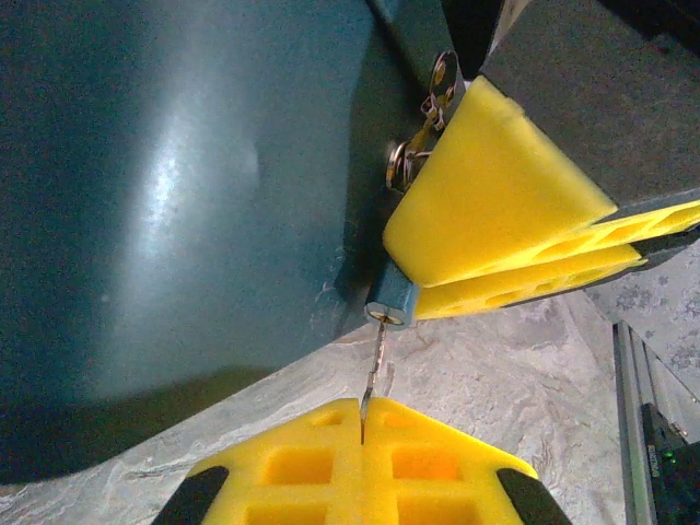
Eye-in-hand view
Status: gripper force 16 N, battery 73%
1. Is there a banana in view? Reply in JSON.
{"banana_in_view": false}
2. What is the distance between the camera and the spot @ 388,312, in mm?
91
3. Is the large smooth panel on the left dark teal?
Yes, the large panel on the left is dark teal.
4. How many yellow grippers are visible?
Two yellow grippers are visible.
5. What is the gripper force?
The gripper force is 16 N.
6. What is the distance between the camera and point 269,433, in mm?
75
